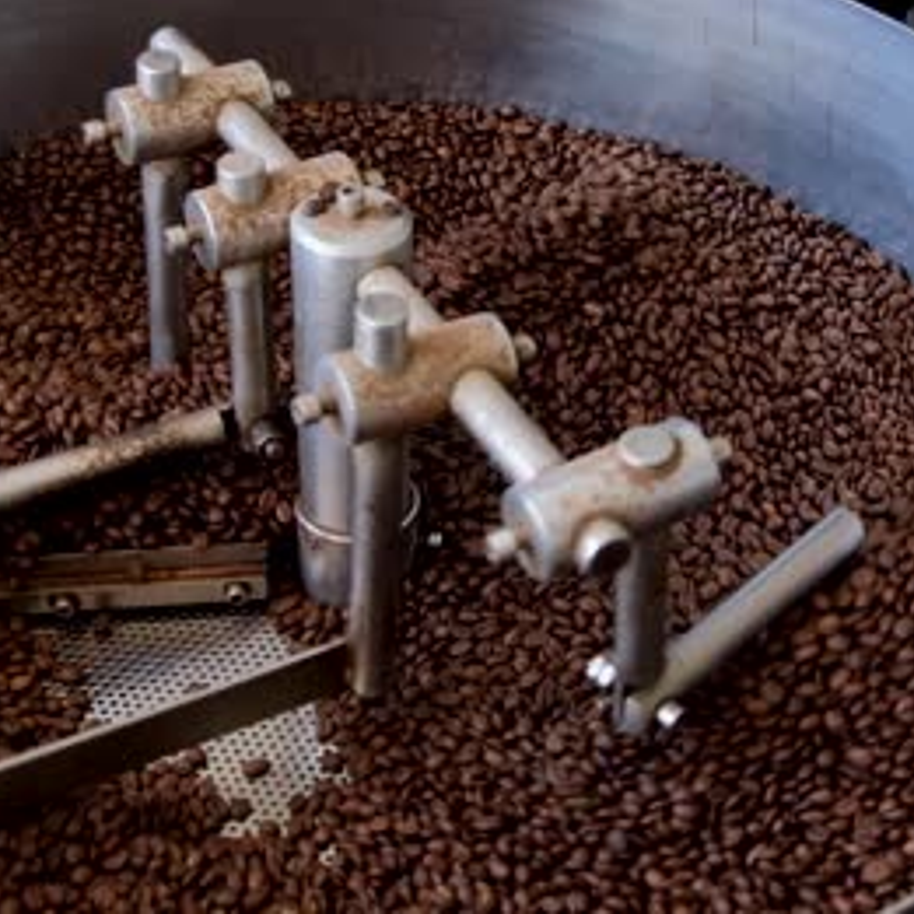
(1) I wonder which is bigger, the metal clamp at pixel (607, 499) or the vertical metal column at pixel (323, 334).
Solution: the vertical metal column
(2) How far should the jaws open to grab the metal clamp at pixel (607, 499) (centimetres)?
Solution: 3.9 cm
(3) I want to know how far the metal bracket at pixel (127, 579) is from the camera. [centimetres]
Solution: 130.2 cm
(4) How far is the metal clamp at pixel (607, 499) from where the picture was taken (centimetres)?
Solution: 106.4 cm
